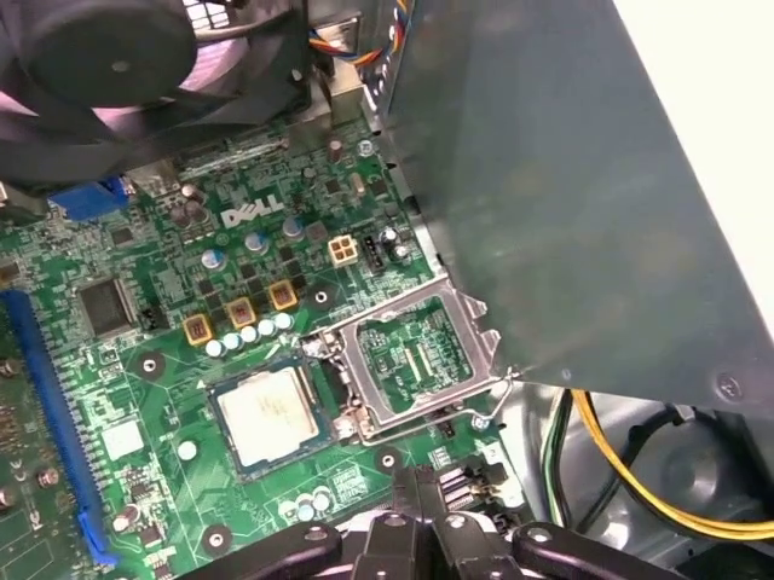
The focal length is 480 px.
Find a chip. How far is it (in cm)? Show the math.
Pixel: (109, 314)
Endpoints: (95, 282), (116, 333)
Apparent size = √((116 − 95)² + (333 − 282)²) = 55 px
True size ≈ 2.3 cm
Depth = focal length × true size / apparent size = 480 × 2.3 / 55 = 20.1 cm
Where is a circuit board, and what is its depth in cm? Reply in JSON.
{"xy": [146, 293], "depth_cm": 19.8}
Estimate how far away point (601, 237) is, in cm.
10.6
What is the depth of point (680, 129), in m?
0.077
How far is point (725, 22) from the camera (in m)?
0.079
